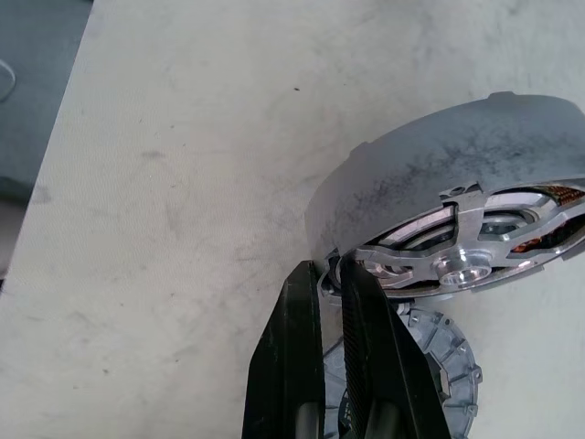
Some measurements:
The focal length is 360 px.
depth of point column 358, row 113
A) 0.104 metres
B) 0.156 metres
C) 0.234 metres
B
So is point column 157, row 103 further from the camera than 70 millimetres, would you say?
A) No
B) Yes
B
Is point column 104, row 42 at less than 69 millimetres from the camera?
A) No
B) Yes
A
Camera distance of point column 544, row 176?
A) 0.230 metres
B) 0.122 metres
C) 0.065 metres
C
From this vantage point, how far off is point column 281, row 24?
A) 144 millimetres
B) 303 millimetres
A
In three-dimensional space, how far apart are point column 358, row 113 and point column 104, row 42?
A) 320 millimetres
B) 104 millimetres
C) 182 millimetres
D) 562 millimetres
B
